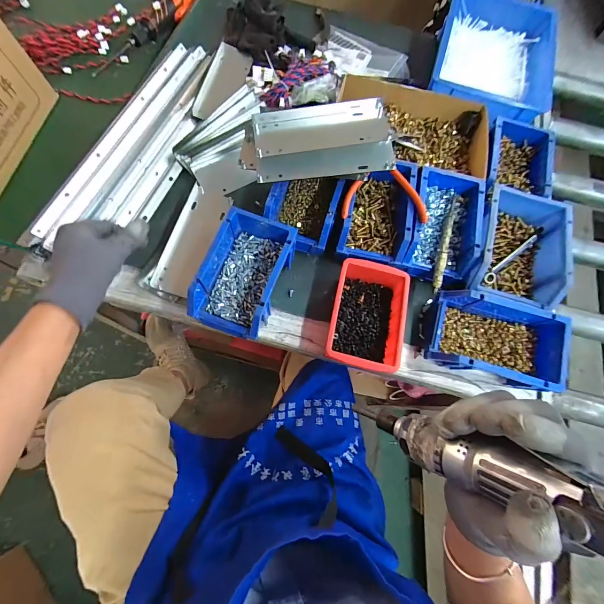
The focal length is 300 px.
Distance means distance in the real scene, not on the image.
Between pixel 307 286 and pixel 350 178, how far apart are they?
0.17 m

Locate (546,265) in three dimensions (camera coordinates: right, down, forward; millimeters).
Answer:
(369, -55, 454)

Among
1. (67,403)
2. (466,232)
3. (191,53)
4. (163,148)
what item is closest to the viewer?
(67,403)

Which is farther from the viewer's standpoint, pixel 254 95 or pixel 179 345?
pixel 179 345

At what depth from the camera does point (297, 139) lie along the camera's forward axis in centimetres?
40.5

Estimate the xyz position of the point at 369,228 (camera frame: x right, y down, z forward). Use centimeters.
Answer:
(10.6, -11.6, 47.2)

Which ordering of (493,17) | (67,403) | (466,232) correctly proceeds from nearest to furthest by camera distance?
(67,403), (466,232), (493,17)

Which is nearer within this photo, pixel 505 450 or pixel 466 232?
pixel 505 450

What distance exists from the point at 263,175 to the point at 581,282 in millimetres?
879

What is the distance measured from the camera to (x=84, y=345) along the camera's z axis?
1137mm

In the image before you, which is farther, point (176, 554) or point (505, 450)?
point (176, 554)

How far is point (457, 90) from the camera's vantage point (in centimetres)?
52.9

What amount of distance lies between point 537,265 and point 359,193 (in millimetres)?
303

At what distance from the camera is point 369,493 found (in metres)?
0.49

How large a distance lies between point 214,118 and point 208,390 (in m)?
0.89

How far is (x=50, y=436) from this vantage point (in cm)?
37.4

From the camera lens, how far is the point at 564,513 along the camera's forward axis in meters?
0.17

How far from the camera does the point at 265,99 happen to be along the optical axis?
534 millimetres

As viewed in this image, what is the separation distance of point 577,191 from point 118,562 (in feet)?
3.29

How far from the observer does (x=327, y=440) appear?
20.61 inches

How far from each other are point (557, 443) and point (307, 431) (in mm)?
411

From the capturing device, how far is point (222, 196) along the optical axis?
50.9 centimetres

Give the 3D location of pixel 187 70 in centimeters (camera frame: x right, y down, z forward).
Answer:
(-21.3, -43.2, 56.0)
